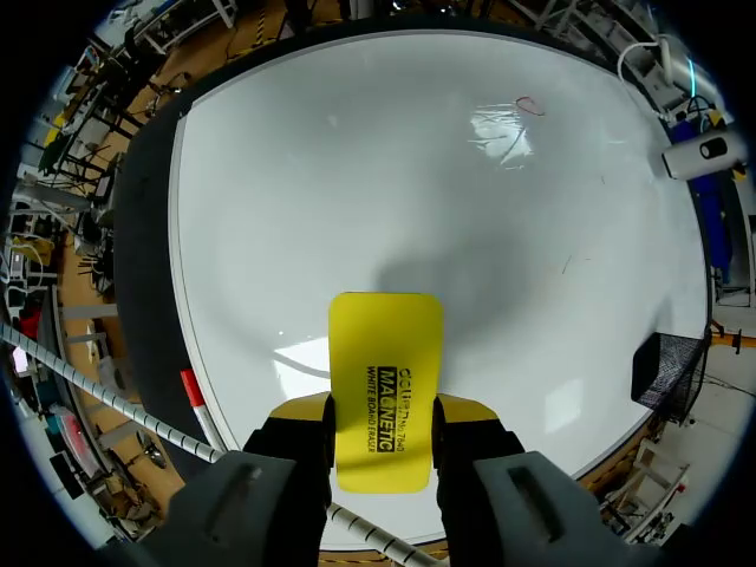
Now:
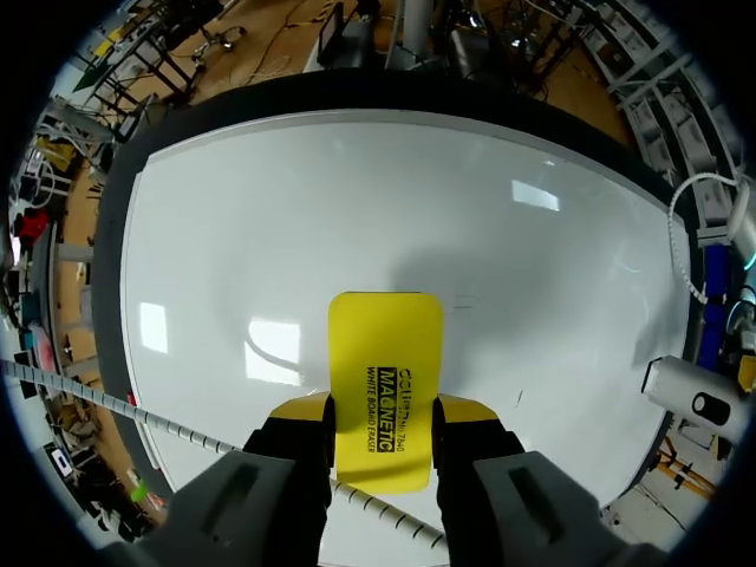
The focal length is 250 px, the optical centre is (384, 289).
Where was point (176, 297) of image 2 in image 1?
[274, 167]
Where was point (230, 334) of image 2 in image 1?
[365, 166]
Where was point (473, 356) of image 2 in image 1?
[559, 145]
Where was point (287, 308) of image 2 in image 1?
[421, 127]
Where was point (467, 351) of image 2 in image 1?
[554, 142]
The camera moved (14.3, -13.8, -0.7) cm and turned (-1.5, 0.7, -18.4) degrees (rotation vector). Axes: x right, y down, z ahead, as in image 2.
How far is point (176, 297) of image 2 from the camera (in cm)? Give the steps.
Same point in image 1: (274, 167)
Lens distortion: too large to triangulate
Depth by eye ≈ 17.9 cm
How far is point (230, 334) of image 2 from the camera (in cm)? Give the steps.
Same point in image 1: (365, 166)
Lens distortion: too large to triangulate
Depth by eye ≈ 17.9 cm
